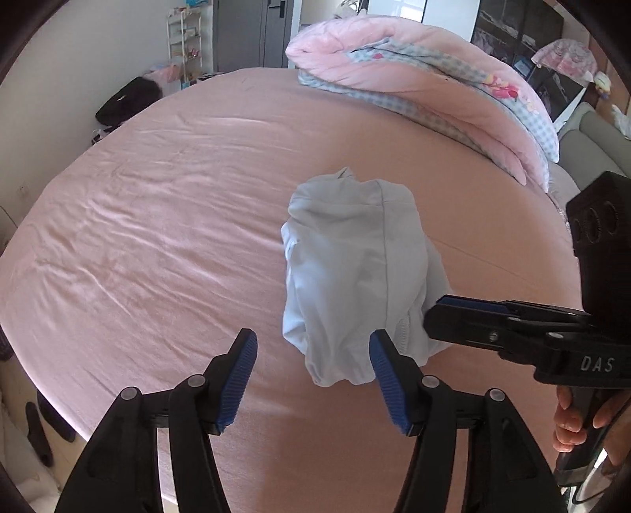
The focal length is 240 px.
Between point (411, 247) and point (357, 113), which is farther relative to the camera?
point (357, 113)

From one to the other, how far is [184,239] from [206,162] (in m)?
0.175

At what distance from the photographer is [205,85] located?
668 mm

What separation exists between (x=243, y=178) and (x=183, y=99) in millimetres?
579

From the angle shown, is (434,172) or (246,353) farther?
(434,172)

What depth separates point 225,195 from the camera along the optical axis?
30.8cm

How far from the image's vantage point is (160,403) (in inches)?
2.51

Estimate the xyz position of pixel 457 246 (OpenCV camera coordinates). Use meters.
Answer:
(0.213, -0.034, 0.307)

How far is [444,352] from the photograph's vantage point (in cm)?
21.5

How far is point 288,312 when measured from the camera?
191 millimetres

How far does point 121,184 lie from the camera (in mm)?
304

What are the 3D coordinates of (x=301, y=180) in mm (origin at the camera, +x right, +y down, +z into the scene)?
(-15, -132, 346)

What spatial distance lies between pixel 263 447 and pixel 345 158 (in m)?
0.439

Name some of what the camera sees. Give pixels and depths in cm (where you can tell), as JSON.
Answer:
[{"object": "pale grey-white garment", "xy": [354, 267], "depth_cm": 17.9}, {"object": "black bag", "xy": [127, 103]}, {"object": "pink bed sheet", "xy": [158, 236], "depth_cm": 25.7}, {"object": "folded pink quilt", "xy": [434, 90], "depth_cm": 46.7}]

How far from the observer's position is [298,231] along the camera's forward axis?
206mm

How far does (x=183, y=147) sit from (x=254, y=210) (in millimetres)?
260

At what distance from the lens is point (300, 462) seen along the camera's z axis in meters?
0.147
